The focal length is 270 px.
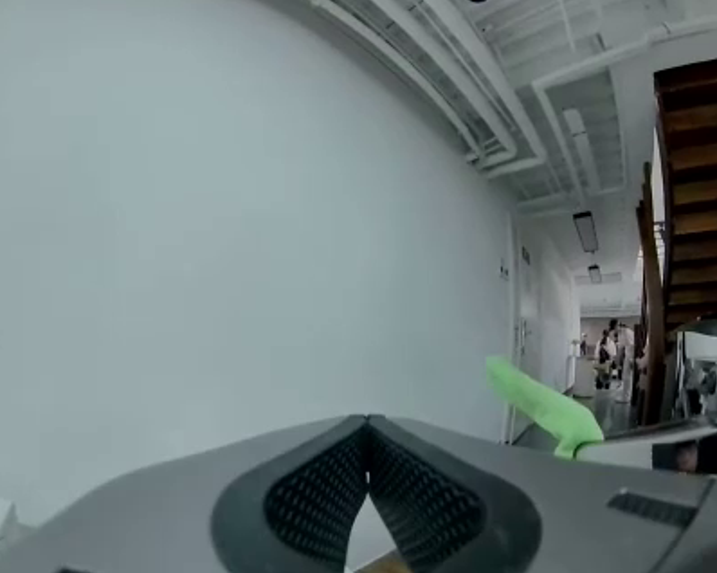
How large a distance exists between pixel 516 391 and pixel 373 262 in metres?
0.958

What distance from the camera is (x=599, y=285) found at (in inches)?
167.44

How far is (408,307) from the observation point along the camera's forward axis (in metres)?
1.277

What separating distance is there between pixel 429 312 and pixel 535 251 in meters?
2.379

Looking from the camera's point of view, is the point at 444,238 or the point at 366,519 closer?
the point at 366,519

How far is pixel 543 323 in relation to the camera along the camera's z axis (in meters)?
2.891

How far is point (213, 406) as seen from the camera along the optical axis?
69.2 cm

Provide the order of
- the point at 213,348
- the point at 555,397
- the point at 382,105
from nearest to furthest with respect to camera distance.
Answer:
the point at 555,397 → the point at 213,348 → the point at 382,105

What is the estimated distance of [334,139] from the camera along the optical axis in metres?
1.067

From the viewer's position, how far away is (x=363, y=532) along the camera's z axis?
0.978m

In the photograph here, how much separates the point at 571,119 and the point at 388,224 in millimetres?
1590

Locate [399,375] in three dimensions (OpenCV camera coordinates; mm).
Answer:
(185, 408, 1195)

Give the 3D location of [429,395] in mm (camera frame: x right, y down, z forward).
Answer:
(371, 571, 1336)

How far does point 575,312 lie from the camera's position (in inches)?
176.88

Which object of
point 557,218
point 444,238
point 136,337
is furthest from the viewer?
point 557,218

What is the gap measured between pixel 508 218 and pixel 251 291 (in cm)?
243.7

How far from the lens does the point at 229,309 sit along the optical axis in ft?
2.480

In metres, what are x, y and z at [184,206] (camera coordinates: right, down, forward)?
(-0.498, -0.230, 0.686)

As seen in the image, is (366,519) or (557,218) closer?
(366,519)

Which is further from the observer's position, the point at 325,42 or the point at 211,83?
the point at 325,42

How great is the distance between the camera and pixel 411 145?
1.438 metres

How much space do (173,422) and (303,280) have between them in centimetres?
59.4

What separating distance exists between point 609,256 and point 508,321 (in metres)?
3.200
